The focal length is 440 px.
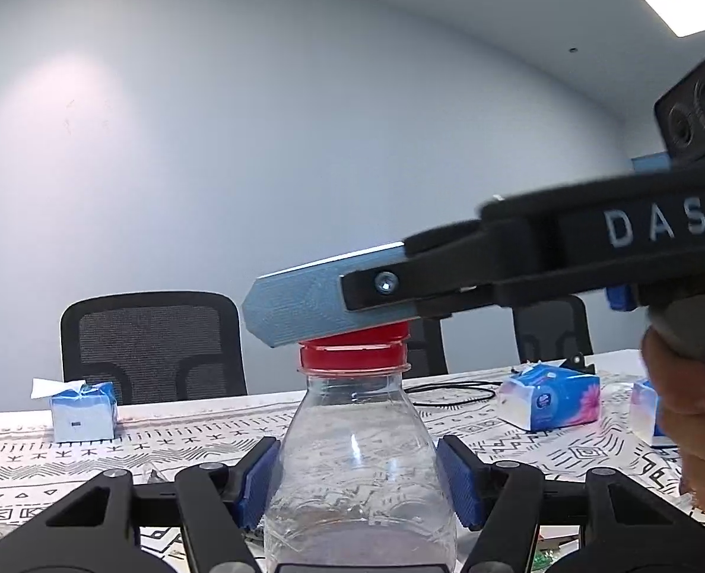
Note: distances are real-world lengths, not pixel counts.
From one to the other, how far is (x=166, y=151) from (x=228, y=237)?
17.75 inches

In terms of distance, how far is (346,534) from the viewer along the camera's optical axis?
89mm

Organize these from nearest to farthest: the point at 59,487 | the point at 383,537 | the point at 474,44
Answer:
the point at 383,537
the point at 59,487
the point at 474,44

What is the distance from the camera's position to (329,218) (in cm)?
185.9

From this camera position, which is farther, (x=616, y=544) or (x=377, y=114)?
(x=377, y=114)

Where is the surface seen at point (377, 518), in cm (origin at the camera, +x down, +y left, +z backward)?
(5.3, -0.6, -9.0)

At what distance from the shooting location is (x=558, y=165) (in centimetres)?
257.2

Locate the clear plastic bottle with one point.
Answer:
(360, 475)

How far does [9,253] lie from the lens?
1281mm

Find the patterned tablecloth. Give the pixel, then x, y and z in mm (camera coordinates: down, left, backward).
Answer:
(4,487), at (199, 386, -329)

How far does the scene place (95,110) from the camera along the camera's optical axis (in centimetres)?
147.6

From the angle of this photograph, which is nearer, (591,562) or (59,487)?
(591,562)

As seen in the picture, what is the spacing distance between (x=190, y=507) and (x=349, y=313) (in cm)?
5.7

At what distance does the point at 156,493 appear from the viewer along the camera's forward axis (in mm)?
81

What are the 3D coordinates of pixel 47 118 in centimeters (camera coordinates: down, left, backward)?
(-73.3, 122.7, -138.1)

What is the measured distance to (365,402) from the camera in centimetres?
10.5

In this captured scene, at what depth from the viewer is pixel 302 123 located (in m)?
1.853

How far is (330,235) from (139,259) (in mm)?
789

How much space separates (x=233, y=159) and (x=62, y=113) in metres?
0.783
